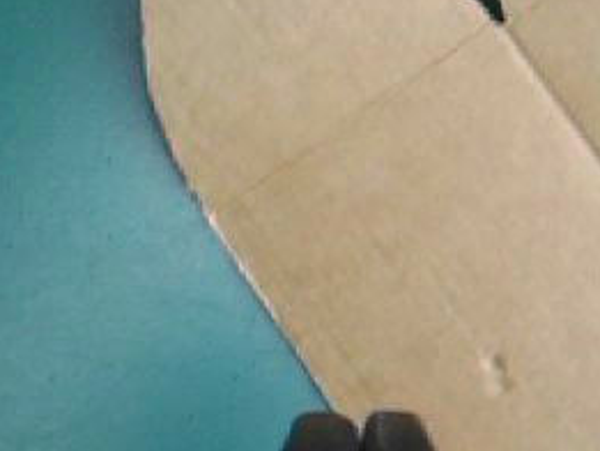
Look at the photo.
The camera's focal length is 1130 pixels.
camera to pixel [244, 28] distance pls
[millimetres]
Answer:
The depth is 320 millimetres.
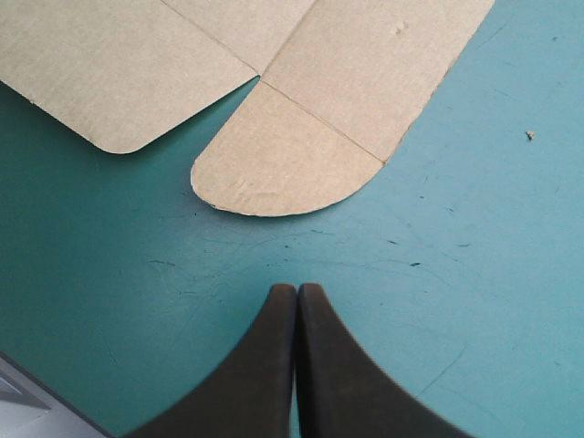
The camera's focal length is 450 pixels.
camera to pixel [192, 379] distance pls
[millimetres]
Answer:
The depth is 269 millimetres.
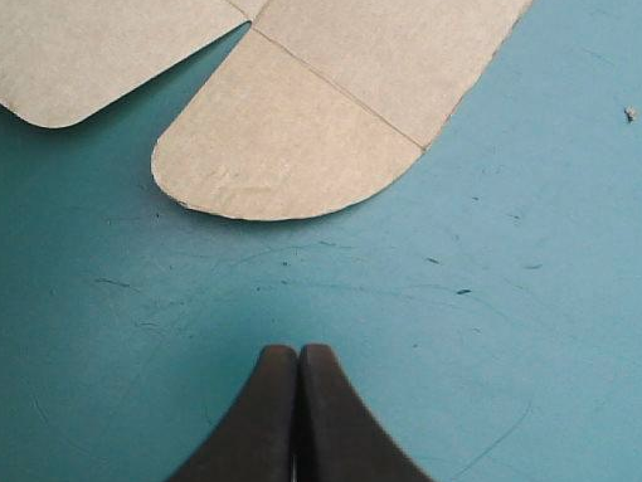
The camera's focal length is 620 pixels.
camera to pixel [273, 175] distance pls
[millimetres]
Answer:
The depth is 268 millimetres.
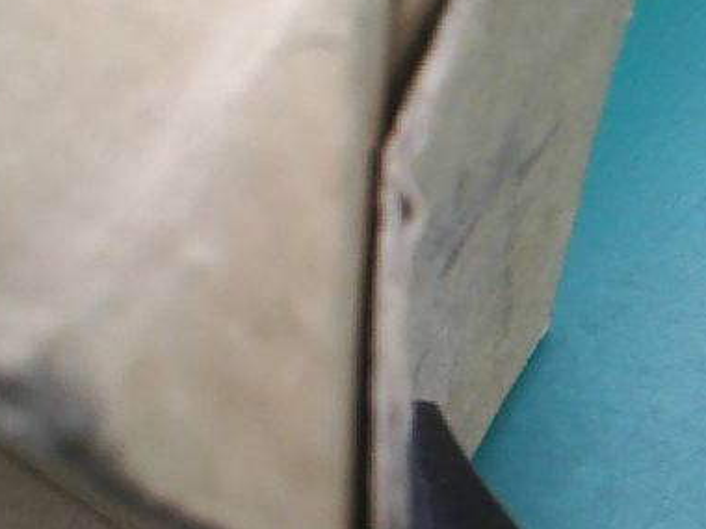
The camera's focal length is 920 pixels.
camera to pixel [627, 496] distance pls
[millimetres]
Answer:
The depth is 230 millimetres.
